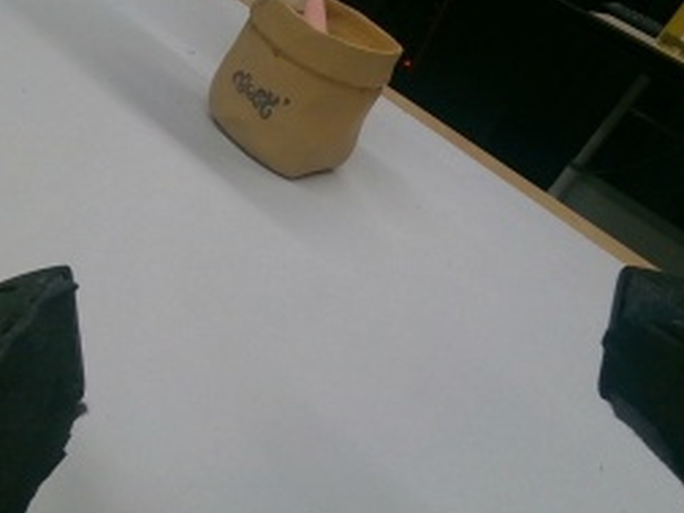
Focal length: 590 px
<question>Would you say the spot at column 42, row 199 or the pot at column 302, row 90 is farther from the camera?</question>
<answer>pot at column 302, row 90</answer>
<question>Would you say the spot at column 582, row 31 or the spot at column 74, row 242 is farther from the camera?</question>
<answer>spot at column 582, row 31</answer>
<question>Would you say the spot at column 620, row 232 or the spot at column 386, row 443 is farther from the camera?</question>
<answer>spot at column 620, row 232</answer>
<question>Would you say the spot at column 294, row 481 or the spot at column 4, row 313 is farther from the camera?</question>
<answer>spot at column 294, row 481</answer>
